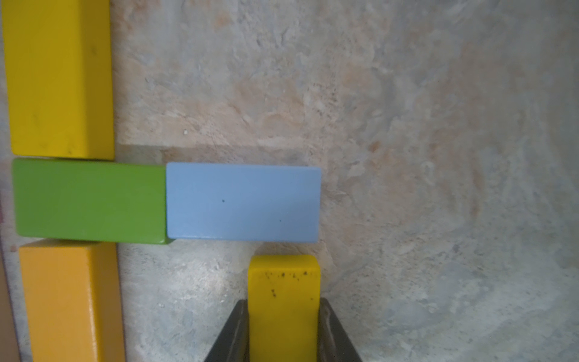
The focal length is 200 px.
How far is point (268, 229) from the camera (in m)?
0.08
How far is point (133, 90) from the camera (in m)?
0.09
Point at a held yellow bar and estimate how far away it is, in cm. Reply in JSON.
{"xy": [283, 282], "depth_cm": 8.2}
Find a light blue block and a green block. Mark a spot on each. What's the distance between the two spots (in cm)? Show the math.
Light blue block: pixel (243, 202), depth ≈ 8.1 cm
Green block: pixel (90, 201), depth ≈ 8.3 cm
Gap across the image ≈ 6.2 cm
Depth gap = 8.3 - 8.1 = 0.2 cm
Distance = sqrt(gap across the image^2 + depth gap^2) = sqrt(6.2^2 + 0.2^2) = 6.2 cm
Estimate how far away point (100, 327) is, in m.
0.09
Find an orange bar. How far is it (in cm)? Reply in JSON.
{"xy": [68, 301], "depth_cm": 8.6}
